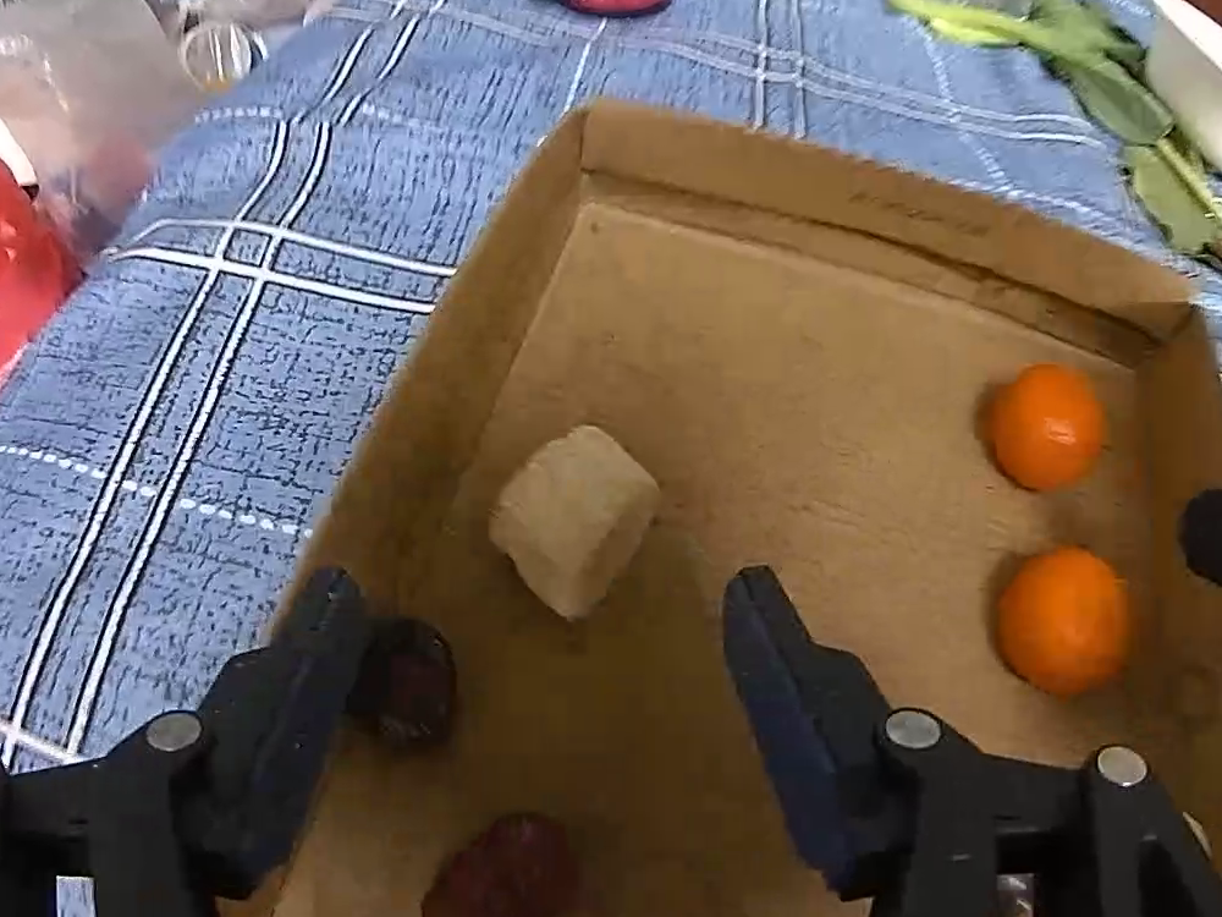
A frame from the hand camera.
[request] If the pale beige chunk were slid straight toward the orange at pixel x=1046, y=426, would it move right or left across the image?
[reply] right
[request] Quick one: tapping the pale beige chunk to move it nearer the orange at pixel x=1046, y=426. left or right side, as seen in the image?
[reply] left
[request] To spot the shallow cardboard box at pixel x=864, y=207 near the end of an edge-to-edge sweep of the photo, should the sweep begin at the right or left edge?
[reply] left
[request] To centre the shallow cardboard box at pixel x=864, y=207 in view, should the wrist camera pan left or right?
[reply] right
